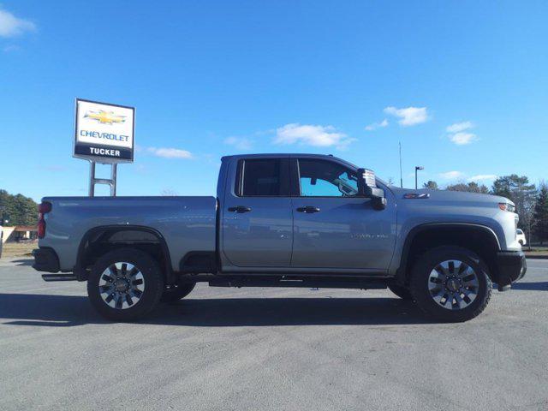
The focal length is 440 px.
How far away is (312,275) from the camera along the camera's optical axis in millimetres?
5715

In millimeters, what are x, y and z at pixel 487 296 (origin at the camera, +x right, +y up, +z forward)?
(2640, -1127, 5426)

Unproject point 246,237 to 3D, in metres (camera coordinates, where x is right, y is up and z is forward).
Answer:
(-0.36, -0.41, 5.65)

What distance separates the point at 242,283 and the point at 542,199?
61.2 metres

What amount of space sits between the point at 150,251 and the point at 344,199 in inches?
109

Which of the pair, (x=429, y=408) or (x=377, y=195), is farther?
(x=377, y=195)

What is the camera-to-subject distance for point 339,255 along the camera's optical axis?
5.59 m

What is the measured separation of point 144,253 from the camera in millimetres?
5828

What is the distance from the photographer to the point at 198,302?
24.2 ft

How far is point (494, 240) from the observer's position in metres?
5.52

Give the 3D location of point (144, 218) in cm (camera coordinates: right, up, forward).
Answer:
(-171, -17, 578)

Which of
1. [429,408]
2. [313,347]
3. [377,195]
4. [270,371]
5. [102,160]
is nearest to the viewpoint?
[429,408]

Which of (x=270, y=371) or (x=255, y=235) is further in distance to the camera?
(x=255, y=235)

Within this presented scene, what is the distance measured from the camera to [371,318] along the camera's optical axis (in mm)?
5918

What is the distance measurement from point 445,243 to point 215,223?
3.10 meters

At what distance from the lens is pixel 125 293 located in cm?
570

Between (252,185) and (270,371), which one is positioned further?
(252,185)

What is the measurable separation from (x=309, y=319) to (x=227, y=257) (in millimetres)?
1386

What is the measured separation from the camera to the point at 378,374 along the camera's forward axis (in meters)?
3.76

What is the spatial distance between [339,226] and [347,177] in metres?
0.72

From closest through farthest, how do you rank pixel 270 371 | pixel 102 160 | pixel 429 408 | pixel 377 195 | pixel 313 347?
pixel 429 408, pixel 270 371, pixel 313 347, pixel 377 195, pixel 102 160

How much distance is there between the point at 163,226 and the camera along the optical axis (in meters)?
5.75

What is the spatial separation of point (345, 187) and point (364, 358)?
2346 millimetres
